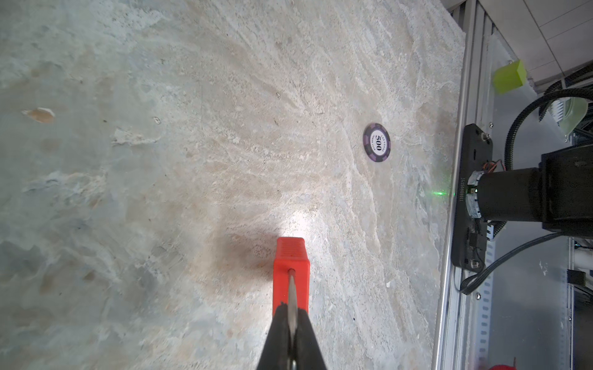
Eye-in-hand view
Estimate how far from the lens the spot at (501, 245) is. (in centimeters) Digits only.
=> 35.5
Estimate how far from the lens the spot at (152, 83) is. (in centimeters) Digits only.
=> 13.8
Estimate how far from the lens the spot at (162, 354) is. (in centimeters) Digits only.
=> 13.4
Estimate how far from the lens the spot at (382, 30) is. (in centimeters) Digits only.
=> 24.7
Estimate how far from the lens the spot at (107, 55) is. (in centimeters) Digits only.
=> 12.8
